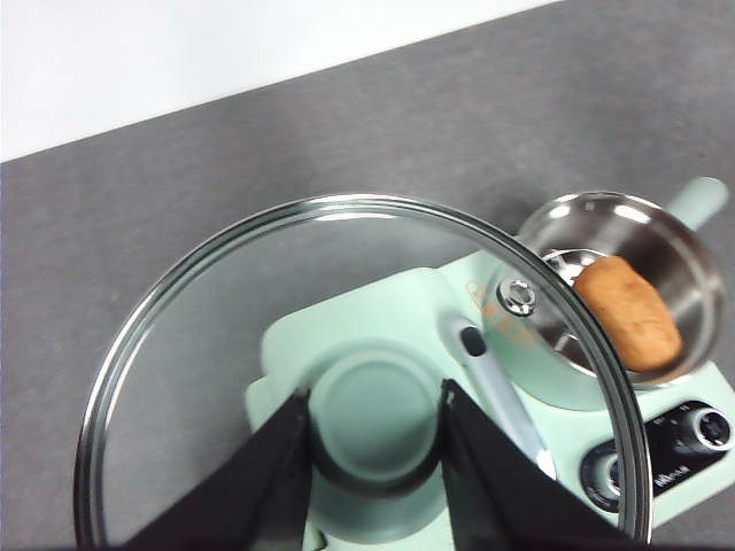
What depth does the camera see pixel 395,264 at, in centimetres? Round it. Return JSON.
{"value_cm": 54}

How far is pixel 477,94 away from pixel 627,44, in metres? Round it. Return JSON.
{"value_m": 0.23}

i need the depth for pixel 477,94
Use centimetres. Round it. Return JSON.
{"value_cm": 64}

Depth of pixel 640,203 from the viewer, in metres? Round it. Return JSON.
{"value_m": 0.42}

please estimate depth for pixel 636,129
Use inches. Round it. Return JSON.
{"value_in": 25}

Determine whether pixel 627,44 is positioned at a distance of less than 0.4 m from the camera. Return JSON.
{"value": false}

